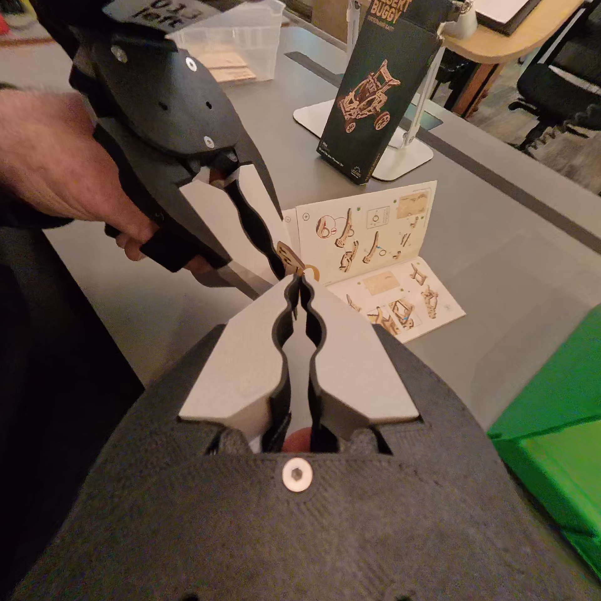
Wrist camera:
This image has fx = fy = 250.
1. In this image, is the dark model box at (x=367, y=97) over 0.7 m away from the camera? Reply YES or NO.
NO
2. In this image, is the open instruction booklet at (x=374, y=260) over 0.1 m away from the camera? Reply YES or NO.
YES
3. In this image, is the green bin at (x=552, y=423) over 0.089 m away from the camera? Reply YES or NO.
YES
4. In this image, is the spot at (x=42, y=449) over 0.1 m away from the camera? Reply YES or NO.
YES
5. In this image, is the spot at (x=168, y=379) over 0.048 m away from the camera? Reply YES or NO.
YES
